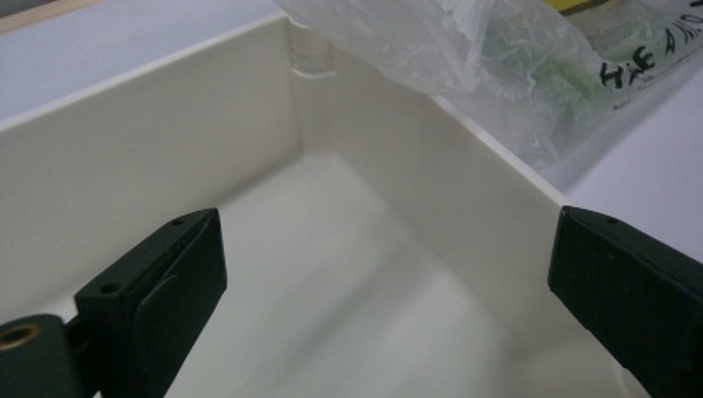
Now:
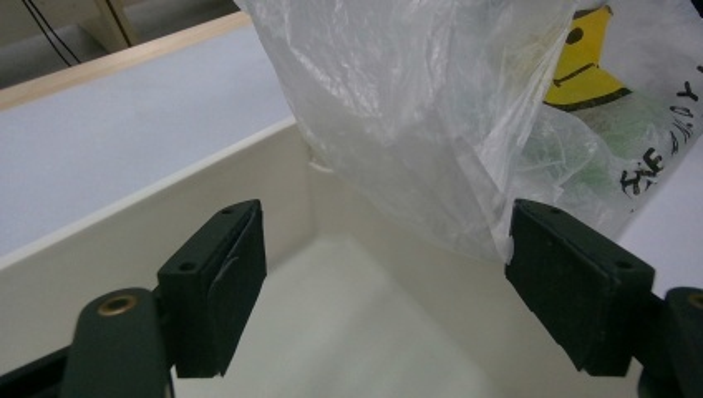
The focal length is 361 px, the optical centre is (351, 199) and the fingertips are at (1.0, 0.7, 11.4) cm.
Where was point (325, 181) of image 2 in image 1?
[310, 89]
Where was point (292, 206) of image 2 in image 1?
[275, 117]
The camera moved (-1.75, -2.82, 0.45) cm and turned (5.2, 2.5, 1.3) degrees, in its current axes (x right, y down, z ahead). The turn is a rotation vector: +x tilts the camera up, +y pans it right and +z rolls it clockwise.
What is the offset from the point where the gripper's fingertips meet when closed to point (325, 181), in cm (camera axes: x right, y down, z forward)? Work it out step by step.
Same point in image 1: (310, 89)
Lens distortion: small
Without the rotation = (310, 89) rotated by (-5.2, -2.5, -1.3) degrees = (293, 125)
Parallax in y = 125 − 181 = -56 px
Pixels from centre = 125 − 199 = -74 px
Depth = (focal length × move down − pixels from centre × move ahead) ÷ parallax = (361 × (-2.82) − (-74) × 0.45) ÷ (-56) = (-1018.02 − (-33.3)) ÷ (-56) = -984.72 ÷ (-56) = 17.6 cm
Right of the camera = (x − centre x) × depth ÷ focal length = (325 − 351) × 17.6 ÷ 361 = -1.3 cm
Down from the camera = (y − centre y) × depth ÷ focal length = (181 − 199) × 17.6 ÷ 361 = -0.9 cm
From the fingertips = (right, down, depth) − fingertips = (-1.3, -0.9, 17.6) − (1.0, 0.7, 11.4) = (-2.3, -1.6, 6.2) cm
Between the fingers? no
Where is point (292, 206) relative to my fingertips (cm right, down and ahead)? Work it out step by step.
Same point in image 1: (275, 117)
Lens distortion: small
Without the rotation = (275, 117) rotated by (-5.2, -2.5, -1.3) degrees = (258, 152)
Parallax in y = 152 − 206 = -54 px
Pixels from centre = 152 − 199 = -47 px
Depth = (focal length × move down − pixels from centre × move ahead) ÷ parallax = (361 × (-2.82) − (-47) × 0.45) ÷ (-54) = (-1018.02 − (-21.15)) ÷ (-54) = -996.87 ÷ (-54) = 18.5 cm
Right of the camera = (x − centre x) × depth ÷ focal length = (292 − 351) × 18.5 ÷ 361 = -3.0 cm
Down from the camera = (y − centre y) × depth ÷ focal length = (206 − 199) × 18.5 ÷ 361 = 0.4 cm
From the fingertips = (right, down, depth) − fingertips = (-3.0, 0.4, 18.5) − (1.0, 0.7, 11.4) = (-4.0, -0.3, 7.1) cm
Between the fingers? no
